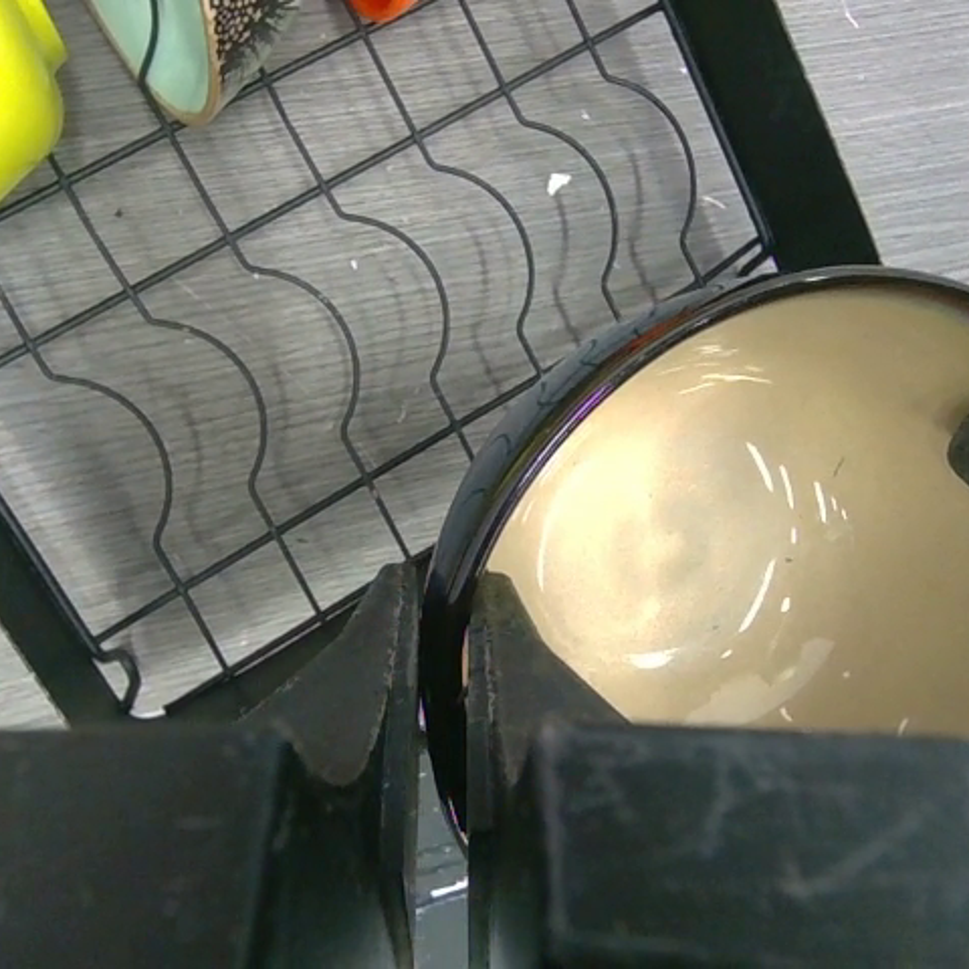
By how much should the gripper move forward to bring its tips level with the dish rack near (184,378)? (in millimeters) Answer: Close to 139 millimeters.
Could you work out how far sideways the hand must move to line up with the dish rack? (in millimeters) Answer: Probably 90 millimeters left.
